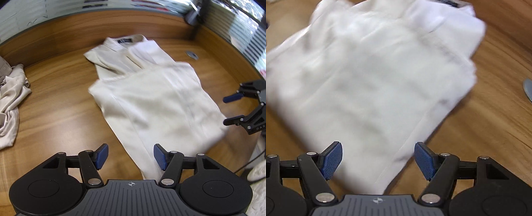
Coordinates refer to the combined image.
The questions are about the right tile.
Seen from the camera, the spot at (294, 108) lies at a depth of 21.4 cm.
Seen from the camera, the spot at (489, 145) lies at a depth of 23.1 cm.
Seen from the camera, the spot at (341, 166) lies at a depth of 19.4 cm.
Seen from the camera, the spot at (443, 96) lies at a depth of 23.6 cm.
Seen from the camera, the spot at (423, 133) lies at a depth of 22.1 cm.
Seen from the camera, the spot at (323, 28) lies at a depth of 26.2 cm.
